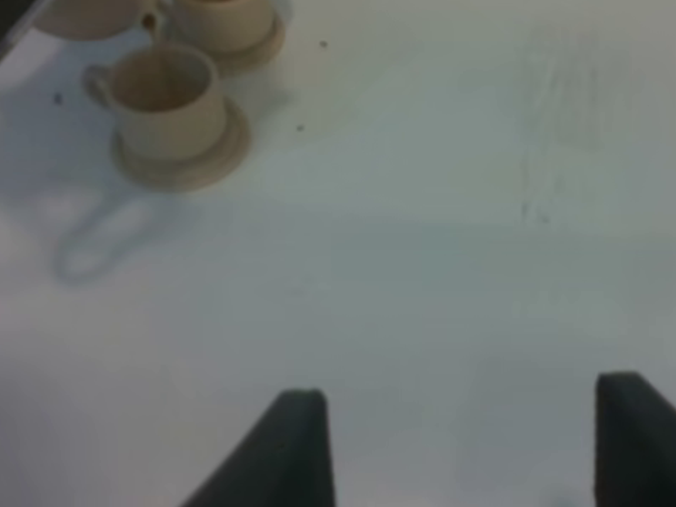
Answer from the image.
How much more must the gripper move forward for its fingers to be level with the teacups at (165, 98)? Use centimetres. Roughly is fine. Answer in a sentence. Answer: The remaining forward travel before the fingers are even with the teacups at (165, 98) is 36 centimetres.
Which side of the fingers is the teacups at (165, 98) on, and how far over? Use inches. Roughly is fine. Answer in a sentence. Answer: Lining my fingers up with the teacups at (165, 98) takes a sideways move of 5 inches to the left.
